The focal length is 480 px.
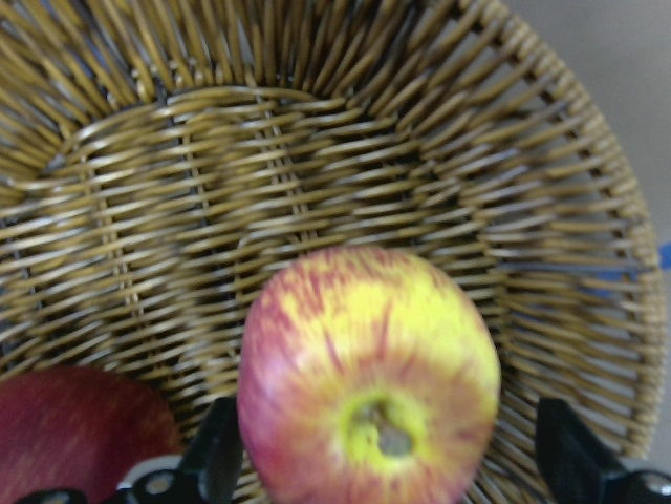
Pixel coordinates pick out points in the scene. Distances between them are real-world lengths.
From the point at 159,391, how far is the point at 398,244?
0.098 meters

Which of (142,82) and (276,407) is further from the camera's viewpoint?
(142,82)

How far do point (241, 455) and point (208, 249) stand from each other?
0.215ft

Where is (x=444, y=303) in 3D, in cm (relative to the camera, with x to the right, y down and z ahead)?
(2.4, 1.2, 11.2)

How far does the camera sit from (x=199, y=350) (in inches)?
6.61

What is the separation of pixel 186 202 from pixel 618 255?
13.2cm

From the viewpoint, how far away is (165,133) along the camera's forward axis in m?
0.149

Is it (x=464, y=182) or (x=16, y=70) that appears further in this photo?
(x=464, y=182)

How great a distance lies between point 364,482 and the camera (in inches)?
4.38

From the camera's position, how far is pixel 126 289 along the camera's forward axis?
161 millimetres

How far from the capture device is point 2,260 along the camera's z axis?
0.511 feet

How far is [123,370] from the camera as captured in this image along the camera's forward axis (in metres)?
0.168

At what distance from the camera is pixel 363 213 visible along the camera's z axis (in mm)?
162

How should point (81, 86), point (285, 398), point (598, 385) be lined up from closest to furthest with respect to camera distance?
point (285, 398) → point (81, 86) → point (598, 385)

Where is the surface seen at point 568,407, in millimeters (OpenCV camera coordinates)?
(64, 44, 136)

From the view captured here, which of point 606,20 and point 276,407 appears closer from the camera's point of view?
point 276,407

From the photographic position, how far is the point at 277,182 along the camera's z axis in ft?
0.517

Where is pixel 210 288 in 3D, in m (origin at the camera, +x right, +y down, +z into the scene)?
(-0.044, 0.013, 0.164)

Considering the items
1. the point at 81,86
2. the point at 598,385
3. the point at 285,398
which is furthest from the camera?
the point at 598,385

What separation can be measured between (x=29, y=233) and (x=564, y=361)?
18.1 cm

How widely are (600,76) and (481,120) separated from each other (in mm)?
52

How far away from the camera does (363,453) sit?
11.1 cm

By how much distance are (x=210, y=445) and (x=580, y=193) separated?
0.398 ft
